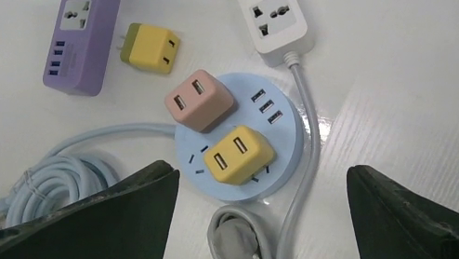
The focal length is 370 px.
[request] Identify the direction, left or right, in which the purple power strip near (x=86, y=19) must move to be horizontally centred in the picture.
[reply] Right.
[request] Which way should the gripper move sideways to line up with the yellow plug near (x=243, y=152), left or right?
[reply] Left.
[request] Is the purple power strip near (x=86, y=19) a place that the yellow plug near (x=243, y=152) reaches by moving closer to the camera or farther from the camera?
[reply] Farther.
[request] Please state whether the yellow plug near (x=243, y=152) is down or up from the purple power strip near (x=86, y=19) in the image frame.
[reply] Down.
